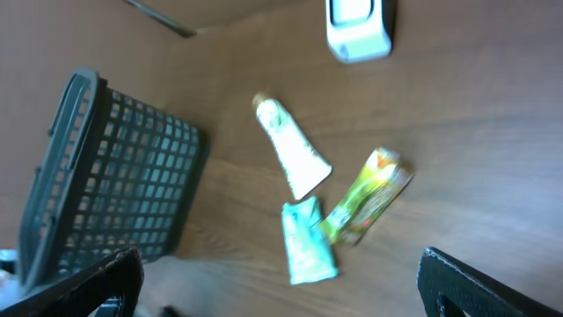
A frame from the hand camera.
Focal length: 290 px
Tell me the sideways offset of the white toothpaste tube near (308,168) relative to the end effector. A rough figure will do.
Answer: Right by 5 cm.
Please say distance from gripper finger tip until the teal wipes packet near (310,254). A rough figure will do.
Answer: 35 cm.
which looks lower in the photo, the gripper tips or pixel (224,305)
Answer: Pixel (224,305).
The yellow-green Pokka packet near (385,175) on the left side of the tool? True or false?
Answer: False.
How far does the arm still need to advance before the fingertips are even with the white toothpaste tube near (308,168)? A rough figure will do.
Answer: 35 cm.
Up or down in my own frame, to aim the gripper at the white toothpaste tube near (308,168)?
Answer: Down.
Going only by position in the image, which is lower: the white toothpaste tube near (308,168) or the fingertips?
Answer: The fingertips.
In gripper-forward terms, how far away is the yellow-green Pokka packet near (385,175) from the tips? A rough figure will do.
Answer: 23 cm.
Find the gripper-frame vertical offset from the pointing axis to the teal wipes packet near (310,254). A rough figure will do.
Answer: Down by 23 cm.
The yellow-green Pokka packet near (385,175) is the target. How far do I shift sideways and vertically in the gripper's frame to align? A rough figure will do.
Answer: Right by 13 cm, down by 9 cm.
